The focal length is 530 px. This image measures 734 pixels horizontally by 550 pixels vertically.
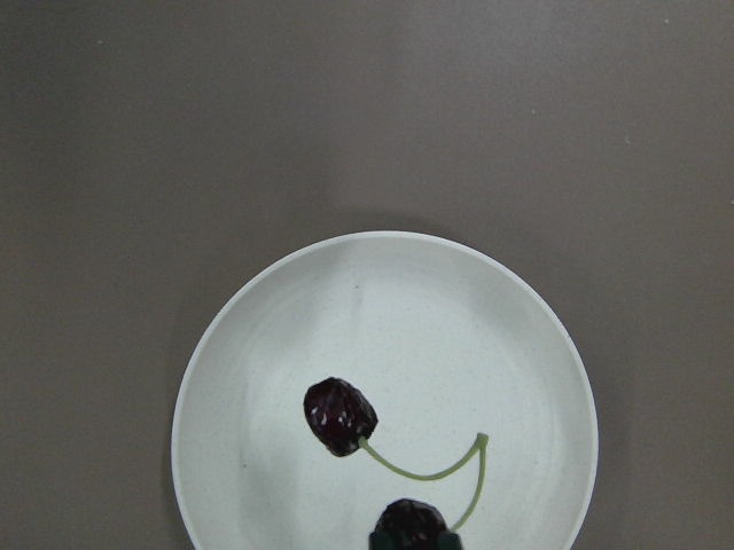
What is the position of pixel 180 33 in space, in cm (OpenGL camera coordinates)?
(-9.6, 12.2, -27.0)

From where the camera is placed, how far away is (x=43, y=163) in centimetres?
26.5

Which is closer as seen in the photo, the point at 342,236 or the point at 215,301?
the point at 342,236

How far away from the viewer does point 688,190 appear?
0.933 ft

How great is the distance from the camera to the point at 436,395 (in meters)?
0.271

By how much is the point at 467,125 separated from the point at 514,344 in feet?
0.380

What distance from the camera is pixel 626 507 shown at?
0.922ft

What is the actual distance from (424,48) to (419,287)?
125 mm

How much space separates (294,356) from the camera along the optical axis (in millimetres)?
266

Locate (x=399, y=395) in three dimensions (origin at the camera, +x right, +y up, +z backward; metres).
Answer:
(0.016, -0.062, -0.270)

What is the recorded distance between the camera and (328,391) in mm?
200

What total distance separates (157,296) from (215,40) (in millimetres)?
133

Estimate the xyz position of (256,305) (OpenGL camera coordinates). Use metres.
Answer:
(-0.053, -0.015, -0.252)

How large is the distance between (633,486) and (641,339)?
0.078 m

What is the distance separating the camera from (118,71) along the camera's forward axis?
0.878 feet

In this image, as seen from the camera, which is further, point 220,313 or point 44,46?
point 44,46

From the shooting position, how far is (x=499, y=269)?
0.815ft

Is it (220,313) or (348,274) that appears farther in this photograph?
(348,274)

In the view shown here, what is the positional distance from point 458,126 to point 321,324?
0.410 ft

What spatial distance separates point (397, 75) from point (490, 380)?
165 millimetres

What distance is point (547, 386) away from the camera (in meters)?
0.266
